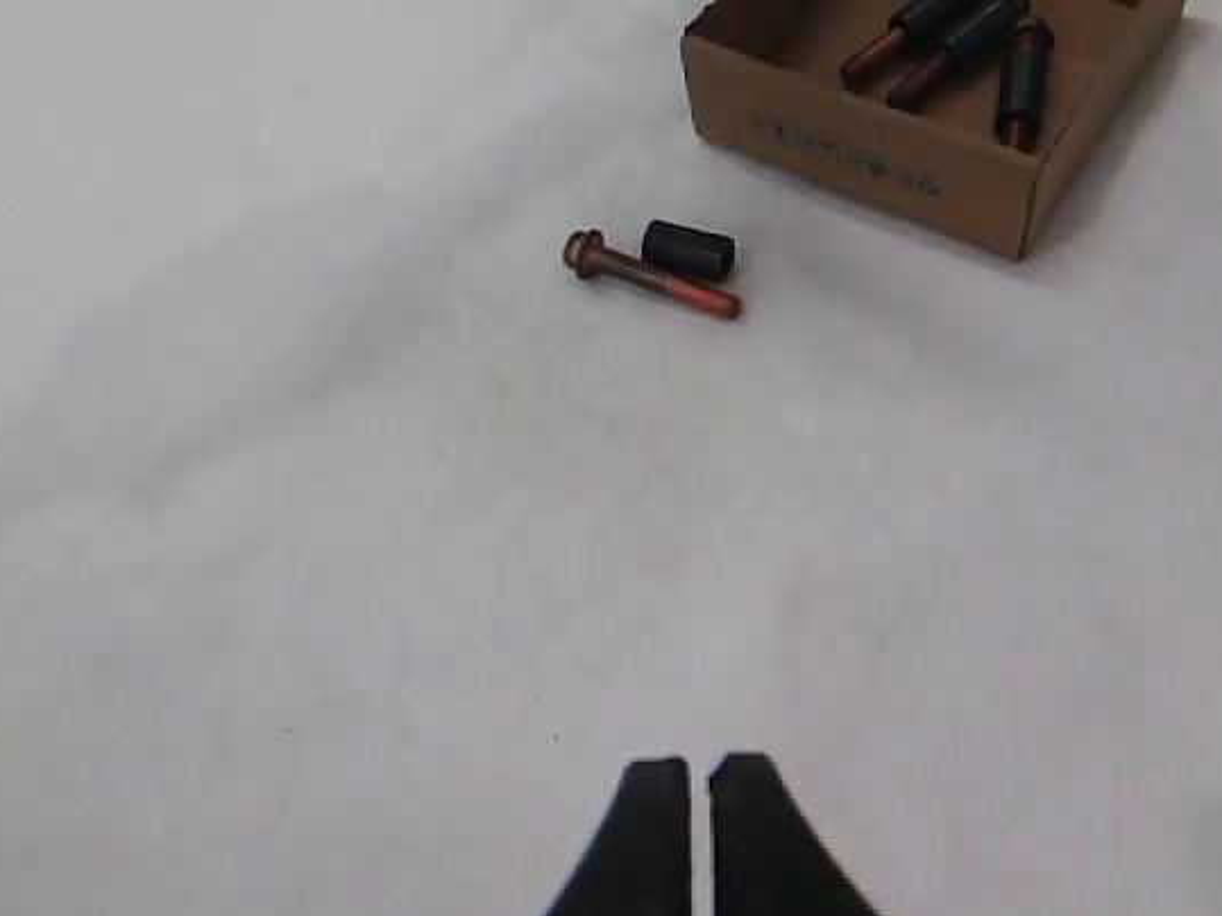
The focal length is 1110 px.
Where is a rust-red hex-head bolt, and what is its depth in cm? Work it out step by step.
Position in the image: (590, 259)
Opposite edges: (566, 247), (728, 293)
Size in the image = sqrt((728 - 566)^2 + (293 - 247)^2) = 168 px
Actual size ≈ 6.8 cm
Depth = focal length * actual size / size in the image = 1110 * 6.8 / 168 = 44.9 cm
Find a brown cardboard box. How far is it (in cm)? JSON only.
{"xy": [817, 134], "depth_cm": 42.8}
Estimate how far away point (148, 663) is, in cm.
40.3
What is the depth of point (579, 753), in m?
0.365
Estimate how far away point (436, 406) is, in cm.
43.7
